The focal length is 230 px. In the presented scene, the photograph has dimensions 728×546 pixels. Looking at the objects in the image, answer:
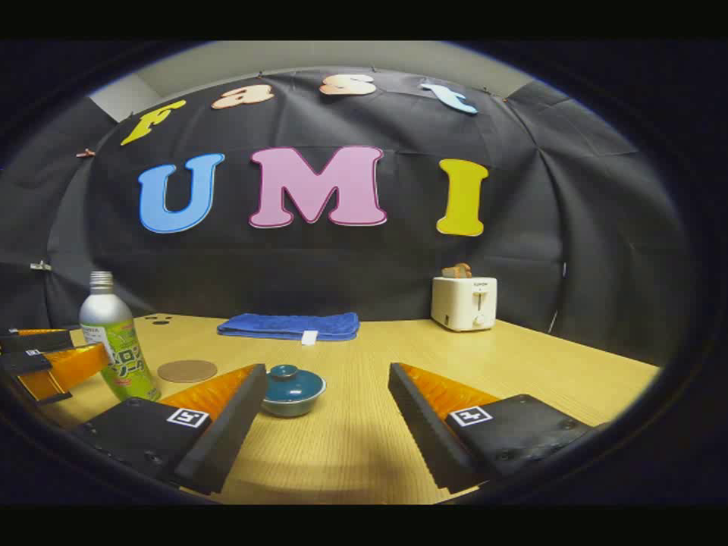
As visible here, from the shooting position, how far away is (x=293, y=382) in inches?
7.47

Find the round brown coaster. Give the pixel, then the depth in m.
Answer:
(187, 370), 0.241 m

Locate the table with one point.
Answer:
[561, 364]

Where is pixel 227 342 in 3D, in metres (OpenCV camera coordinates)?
(-0.291, 0.169, 0.412)

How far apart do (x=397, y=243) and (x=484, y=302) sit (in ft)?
1.000

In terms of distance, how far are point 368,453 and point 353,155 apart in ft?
2.282

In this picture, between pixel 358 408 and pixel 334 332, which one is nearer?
pixel 358 408

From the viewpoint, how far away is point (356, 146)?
55.5 centimetres

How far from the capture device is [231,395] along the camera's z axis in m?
0.083

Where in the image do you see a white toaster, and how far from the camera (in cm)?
(465, 302), 51.9 cm

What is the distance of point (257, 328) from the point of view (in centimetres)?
49.6

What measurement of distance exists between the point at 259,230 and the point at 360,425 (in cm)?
57.4

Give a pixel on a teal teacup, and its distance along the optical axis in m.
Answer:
[291, 390], 0.180 m

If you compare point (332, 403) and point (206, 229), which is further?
point (206, 229)

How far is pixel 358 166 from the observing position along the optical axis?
571mm

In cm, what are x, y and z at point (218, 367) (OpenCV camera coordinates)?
(-23.0, 17.2, 28.4)

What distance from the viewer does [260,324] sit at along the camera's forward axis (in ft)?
1.762

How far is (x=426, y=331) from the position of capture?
568mm

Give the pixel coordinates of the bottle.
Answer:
(117,342)

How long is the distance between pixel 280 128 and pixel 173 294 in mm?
694

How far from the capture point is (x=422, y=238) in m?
0.651

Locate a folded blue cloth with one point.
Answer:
(290, 327)

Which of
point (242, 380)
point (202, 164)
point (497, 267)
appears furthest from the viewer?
point (497, 267)
